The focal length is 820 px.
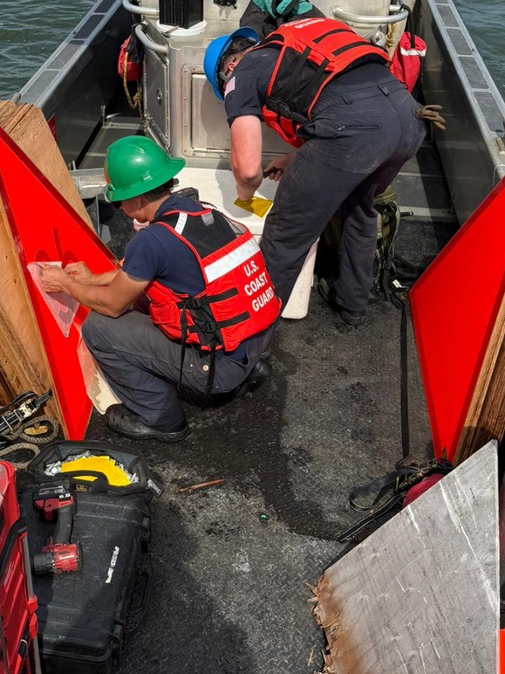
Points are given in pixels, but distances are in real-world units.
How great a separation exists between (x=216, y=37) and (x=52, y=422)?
2.68 meters

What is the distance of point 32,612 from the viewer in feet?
8.01

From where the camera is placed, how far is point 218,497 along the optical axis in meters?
3.46

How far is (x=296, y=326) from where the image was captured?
4.40 metres

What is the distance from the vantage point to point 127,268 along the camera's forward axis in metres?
3.26

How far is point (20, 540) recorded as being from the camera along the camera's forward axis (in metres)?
2.30

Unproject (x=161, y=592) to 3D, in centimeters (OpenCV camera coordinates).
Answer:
(-34, 92, 310)

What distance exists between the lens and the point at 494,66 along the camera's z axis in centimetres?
1194

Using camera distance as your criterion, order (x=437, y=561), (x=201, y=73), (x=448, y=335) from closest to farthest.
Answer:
(x=437, y=561)
(x=448, y=335)
(x=201, y=73)

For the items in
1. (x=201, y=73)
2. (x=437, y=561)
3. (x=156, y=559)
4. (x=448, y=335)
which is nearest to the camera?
(x=437, y=561)

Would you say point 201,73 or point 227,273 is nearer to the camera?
point 227,273

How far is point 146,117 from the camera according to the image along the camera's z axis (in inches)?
222

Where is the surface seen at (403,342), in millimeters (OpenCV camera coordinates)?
(774, 22, 4302)

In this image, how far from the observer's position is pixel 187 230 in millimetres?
3244

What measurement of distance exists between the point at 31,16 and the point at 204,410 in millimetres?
10125

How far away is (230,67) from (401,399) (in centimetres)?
183

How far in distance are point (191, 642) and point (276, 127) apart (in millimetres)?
2393

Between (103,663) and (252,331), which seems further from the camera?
(252,331)

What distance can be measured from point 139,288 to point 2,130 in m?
0.95

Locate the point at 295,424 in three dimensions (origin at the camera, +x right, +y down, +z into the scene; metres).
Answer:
(0.19, 0.39, 3.80)

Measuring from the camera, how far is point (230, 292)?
3324 millimetres

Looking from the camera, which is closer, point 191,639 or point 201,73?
point 191,639

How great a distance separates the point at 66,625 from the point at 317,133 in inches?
91.0
